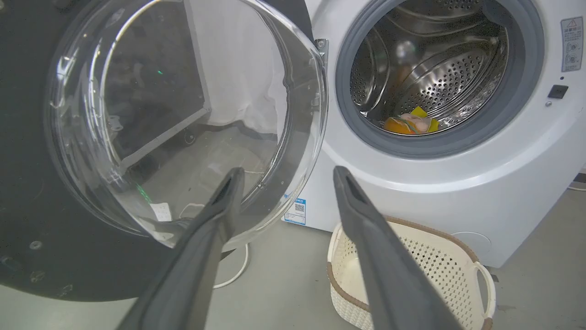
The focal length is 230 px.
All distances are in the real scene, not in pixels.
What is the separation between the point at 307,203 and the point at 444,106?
52.2 cm

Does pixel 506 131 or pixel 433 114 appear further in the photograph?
pixel 433 114

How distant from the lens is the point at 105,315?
1.720 feet

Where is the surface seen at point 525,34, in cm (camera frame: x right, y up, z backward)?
(36.1, 19.4, -32.2)

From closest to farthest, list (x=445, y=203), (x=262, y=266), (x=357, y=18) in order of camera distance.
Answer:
(x=357, y=18) → (x=445, y=203) → (x=262, y=266)

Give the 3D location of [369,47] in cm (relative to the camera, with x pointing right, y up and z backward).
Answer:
(24.9, 36.1, -71.8)

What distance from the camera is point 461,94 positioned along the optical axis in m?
0.653

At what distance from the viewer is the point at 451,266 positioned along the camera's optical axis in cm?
51.1

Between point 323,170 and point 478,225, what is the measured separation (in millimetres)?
379

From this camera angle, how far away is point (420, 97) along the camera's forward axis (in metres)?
0.753

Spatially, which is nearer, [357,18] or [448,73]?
[357,18]

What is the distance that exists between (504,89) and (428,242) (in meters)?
0.365

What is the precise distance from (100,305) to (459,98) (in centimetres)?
113.0

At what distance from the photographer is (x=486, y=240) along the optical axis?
520 mm

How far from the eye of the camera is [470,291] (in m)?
0.439

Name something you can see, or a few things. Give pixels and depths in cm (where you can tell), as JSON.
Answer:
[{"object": "washing machine door", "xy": [174, 115]}, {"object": "floor", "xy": [274, 284], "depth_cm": 58.0}, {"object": "cream basket", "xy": [439, 243], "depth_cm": 52.1}]

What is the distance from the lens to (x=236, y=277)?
59.8 centimetres

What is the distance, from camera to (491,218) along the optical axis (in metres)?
0.487
